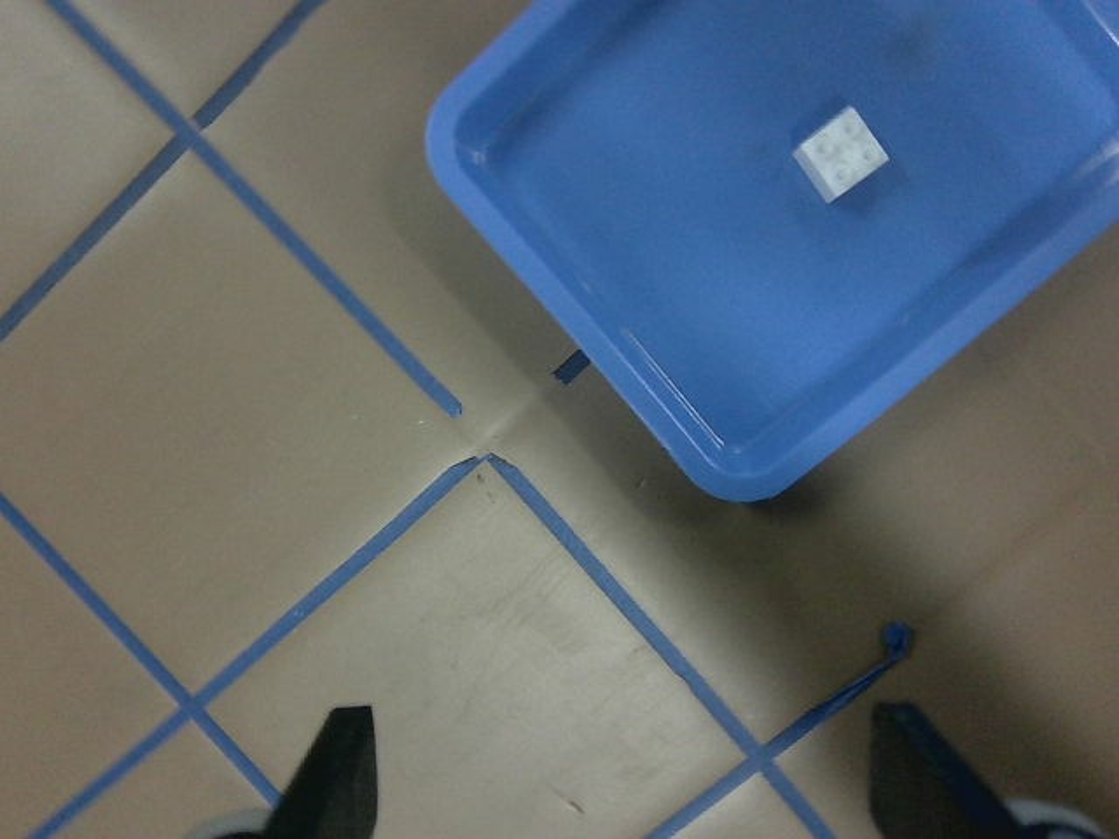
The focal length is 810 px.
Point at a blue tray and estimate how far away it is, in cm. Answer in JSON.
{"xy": [616, 140], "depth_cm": 43.4}
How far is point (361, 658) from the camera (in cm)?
47.7
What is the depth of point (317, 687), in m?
0.481
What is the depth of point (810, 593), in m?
0.457
